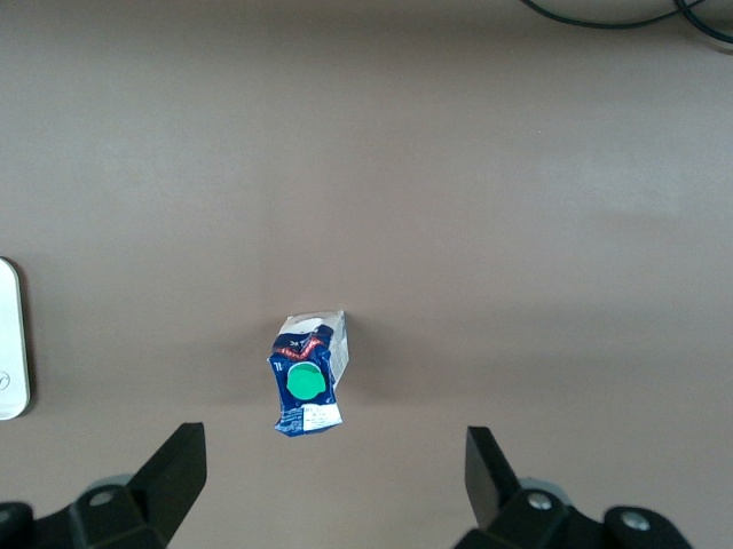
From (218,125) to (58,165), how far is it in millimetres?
208

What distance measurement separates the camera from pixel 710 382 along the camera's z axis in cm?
60.6

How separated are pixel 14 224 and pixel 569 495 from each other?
83.2 cm

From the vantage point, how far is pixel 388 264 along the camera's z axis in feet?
1.894

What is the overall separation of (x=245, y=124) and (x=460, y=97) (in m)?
0.271

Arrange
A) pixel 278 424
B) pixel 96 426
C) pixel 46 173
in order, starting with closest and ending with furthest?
pixel 278 424
pixel 46 173
pixel 96 426

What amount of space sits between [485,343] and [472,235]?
147 mm

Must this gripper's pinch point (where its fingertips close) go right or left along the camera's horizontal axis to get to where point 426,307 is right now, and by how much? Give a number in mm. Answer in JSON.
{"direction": "right", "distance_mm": 86}

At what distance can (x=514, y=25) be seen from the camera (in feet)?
1.778

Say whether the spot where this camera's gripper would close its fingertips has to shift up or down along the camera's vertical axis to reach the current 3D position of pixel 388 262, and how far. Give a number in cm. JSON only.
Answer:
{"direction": "up", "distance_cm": 7.8}

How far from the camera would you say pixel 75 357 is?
586 mm

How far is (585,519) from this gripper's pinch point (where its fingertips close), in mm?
86

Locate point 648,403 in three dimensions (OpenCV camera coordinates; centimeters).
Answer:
(38.7, 17.6, 60.9)

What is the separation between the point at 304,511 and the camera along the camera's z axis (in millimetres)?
621

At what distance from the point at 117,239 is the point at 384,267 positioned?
0.346 meters

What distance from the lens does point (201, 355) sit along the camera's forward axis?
0.589 m

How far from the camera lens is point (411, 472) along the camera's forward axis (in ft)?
2.018

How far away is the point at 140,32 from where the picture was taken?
1.754 ft

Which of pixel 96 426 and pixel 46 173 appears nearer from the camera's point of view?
pixel 46 173

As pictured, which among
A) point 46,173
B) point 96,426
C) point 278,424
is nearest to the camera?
point 278,424

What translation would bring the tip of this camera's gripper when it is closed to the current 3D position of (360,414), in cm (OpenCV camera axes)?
(-0.2, 12.9, 43.9)

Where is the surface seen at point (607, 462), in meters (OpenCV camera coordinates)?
(0.336, 0.263, 0.618)

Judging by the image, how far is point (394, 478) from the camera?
0.616 metres

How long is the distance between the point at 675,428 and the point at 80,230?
84.5 centimetres

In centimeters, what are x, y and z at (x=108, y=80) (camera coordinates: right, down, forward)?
(-32.2, -24.2, 54.1)

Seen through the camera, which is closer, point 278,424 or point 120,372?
point 278,424
